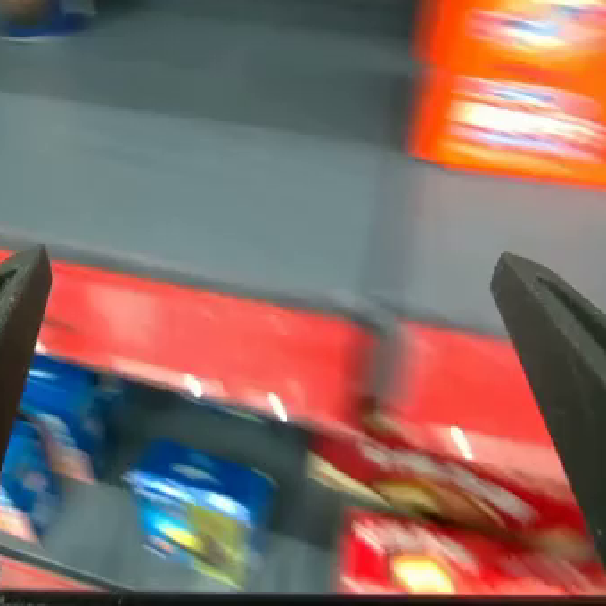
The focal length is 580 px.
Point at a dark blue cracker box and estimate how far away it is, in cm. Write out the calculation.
Location: (25, 507)
Endpoints: (17, 535), (42, 437)
Apparent size = sqrt((42 - 17)^2 + (535 - 437)^2) = 101 px
Real size ≈ 8.9 cm
Depth = focal length * real size / apparent size = 580 * 8.9 / 101 = 51.1 cm
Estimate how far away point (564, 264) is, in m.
0.202
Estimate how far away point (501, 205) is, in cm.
23.0
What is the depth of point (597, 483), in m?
0.087
